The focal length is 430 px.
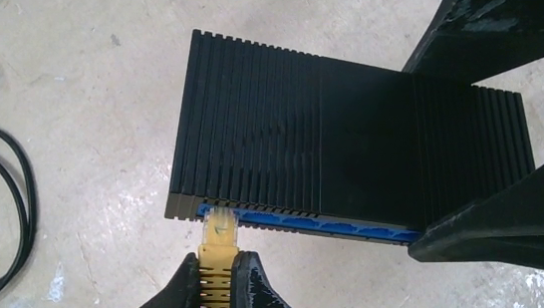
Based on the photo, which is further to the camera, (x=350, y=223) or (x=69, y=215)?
(x=69, y=215)

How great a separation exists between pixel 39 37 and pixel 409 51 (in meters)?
0.28

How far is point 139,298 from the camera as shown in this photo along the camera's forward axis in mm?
294

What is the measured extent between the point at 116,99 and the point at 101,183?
0.213 ft

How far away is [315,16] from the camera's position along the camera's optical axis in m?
0.31

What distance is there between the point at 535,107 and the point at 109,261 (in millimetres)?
308

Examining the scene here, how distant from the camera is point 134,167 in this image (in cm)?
31.1

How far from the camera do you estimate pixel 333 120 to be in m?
0.16

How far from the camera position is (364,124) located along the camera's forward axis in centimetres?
16.4

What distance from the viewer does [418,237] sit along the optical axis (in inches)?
6.13

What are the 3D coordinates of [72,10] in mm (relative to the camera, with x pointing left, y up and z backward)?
(158, 113, -338)

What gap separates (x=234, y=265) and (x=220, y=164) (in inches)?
1.36

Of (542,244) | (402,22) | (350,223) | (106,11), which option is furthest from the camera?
(106,11)

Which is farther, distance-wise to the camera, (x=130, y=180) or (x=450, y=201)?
(x=130, y=180)

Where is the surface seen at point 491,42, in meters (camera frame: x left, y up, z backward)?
(-0.081, 0.041, -0.166)

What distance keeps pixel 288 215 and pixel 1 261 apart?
27.4 centimetres

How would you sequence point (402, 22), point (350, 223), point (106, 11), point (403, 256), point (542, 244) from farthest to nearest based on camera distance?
point (106, 11) → point (402, 22) → point (403, 256) → point (350, 223) → point (542, 244)

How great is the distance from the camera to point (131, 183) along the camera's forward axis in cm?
30.9

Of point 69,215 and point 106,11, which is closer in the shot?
point 69,215

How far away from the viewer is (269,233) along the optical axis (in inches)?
11.47

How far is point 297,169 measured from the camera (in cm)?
15.1

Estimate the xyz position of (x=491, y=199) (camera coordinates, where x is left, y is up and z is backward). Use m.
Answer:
(-0.060, -0.013, -0.119)
